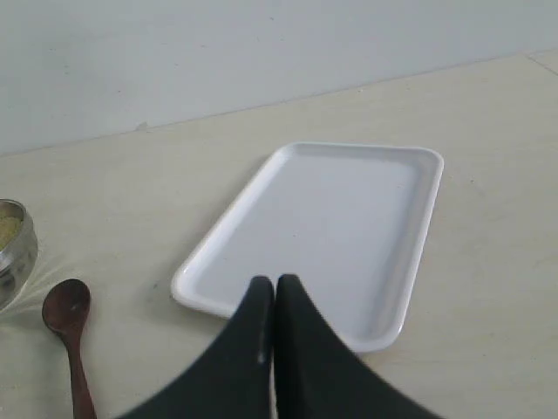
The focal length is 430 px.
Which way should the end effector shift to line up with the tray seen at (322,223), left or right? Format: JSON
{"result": "right"}

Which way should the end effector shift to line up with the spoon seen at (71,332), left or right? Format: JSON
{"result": "left"}

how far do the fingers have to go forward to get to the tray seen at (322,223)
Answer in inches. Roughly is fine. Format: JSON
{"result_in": 11}

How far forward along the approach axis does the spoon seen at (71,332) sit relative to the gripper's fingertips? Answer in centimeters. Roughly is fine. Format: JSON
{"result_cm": 20}

